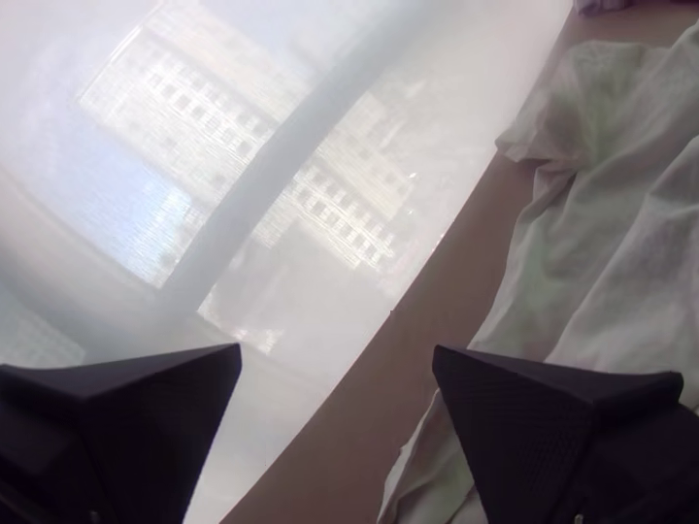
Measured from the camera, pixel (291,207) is 0.38 meters away.
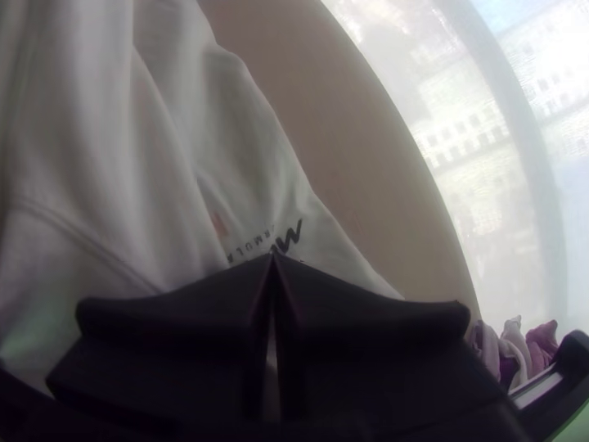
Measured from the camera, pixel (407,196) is 0.26 meters away.
